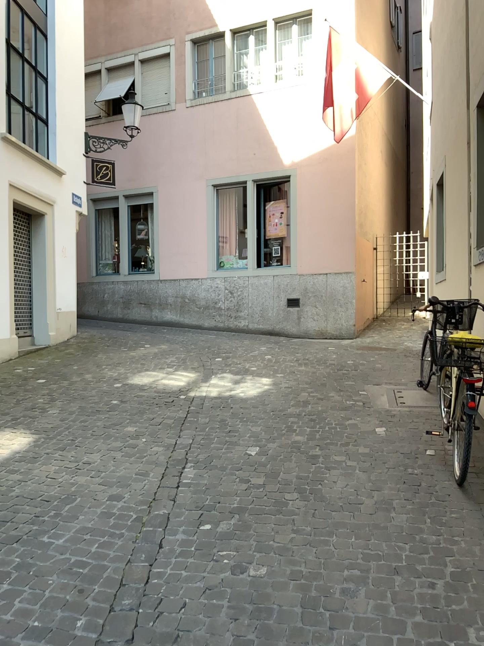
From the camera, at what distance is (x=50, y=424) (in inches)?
186

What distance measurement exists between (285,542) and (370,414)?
93.3 inches

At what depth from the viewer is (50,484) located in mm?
3480

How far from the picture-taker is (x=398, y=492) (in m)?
3.28

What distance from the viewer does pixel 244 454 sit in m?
4.05

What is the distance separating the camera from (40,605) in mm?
2287

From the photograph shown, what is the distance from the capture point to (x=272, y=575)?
2449 mm

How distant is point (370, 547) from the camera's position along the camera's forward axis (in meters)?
2.65

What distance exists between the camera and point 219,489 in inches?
135

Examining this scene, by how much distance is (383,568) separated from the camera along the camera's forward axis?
2469 millimetres

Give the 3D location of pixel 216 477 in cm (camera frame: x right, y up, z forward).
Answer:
(-18, -105, 364)

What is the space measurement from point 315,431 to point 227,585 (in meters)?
2.21

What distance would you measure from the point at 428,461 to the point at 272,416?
1.58m

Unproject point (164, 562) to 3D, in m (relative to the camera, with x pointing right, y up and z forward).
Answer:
(-0.38, -1.16, 2.60)

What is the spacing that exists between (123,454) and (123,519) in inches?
41.5

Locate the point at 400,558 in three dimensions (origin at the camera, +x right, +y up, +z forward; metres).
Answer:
(0.74, -1.12, 2.55)
